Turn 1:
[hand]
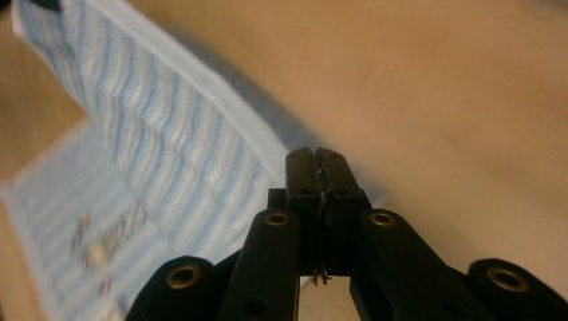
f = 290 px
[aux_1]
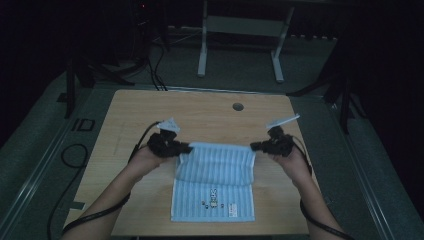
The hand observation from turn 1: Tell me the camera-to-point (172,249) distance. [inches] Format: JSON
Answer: {"result_in": 9.0}
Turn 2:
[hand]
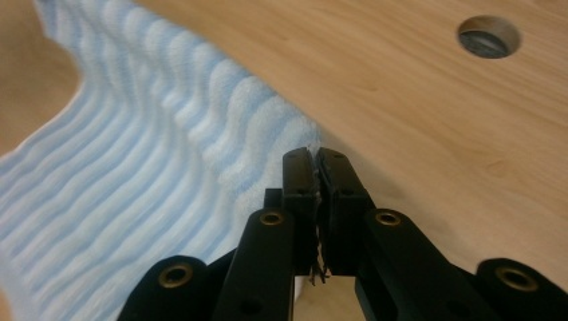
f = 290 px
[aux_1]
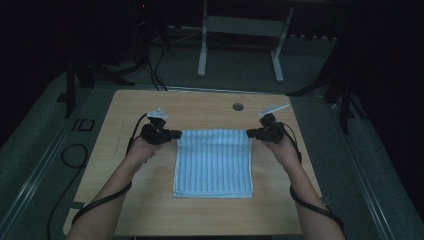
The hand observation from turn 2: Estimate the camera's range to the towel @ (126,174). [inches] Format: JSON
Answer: {"result_in": 9.2}
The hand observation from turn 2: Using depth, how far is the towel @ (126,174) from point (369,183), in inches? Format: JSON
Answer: {"result_in": 7.5}
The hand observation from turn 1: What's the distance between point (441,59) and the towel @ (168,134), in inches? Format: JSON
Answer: {"result_in": 9.9}
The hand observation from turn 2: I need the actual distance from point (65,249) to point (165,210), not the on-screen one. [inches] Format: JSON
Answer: {"result_in": 3.0}
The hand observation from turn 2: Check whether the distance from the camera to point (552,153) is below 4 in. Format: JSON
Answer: {"result": false}
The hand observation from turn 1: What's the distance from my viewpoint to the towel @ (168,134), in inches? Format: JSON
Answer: {"result_in": 10.4}
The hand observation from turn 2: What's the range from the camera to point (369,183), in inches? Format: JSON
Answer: {"result_in": 8.3}
